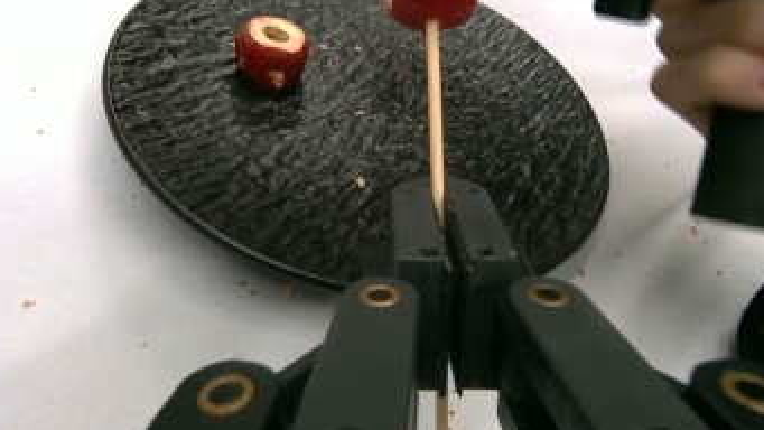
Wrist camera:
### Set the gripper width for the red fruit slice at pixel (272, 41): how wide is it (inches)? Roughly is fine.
1 inch.

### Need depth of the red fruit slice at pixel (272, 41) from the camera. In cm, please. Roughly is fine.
19 centimetres.

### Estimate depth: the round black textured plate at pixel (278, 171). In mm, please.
173 millimetres.

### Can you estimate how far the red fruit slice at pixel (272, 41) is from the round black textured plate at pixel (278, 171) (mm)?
56 millimetres.

